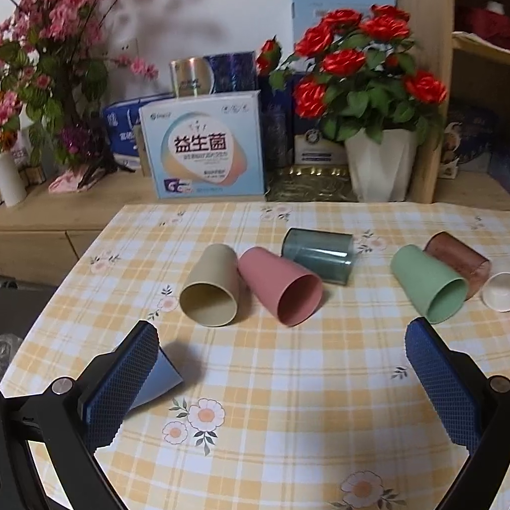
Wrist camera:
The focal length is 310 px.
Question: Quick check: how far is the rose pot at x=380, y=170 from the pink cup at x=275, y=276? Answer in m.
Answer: about 0.365 m

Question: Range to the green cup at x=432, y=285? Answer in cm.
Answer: about 33.3 cm

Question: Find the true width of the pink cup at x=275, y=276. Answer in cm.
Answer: about 6.3 cm

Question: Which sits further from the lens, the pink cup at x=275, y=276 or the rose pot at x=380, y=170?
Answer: the rose pot

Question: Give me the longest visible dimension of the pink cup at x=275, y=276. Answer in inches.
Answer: about 4.7 in

